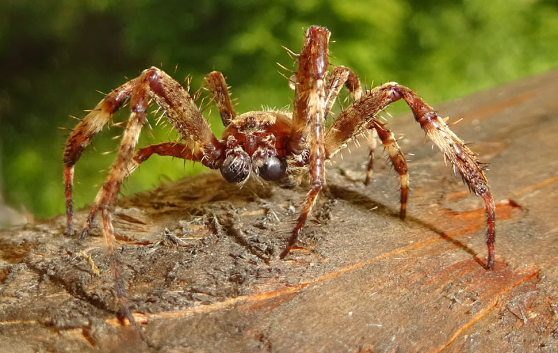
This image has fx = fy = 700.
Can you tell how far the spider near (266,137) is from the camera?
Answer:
Around 0.044 m.
